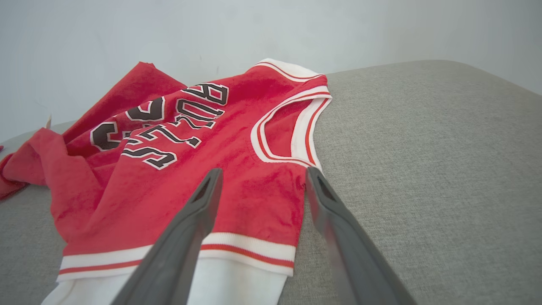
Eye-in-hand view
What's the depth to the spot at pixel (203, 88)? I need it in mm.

252

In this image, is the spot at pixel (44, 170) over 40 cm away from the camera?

nope

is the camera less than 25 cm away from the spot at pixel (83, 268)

yep

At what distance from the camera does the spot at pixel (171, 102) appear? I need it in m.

0.245

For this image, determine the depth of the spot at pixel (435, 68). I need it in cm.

32.8

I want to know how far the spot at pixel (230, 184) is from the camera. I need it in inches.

6.6

